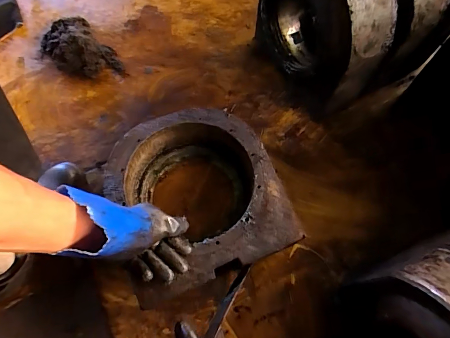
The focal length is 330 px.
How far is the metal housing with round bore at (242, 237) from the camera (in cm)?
62.3
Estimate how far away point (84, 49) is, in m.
0.75
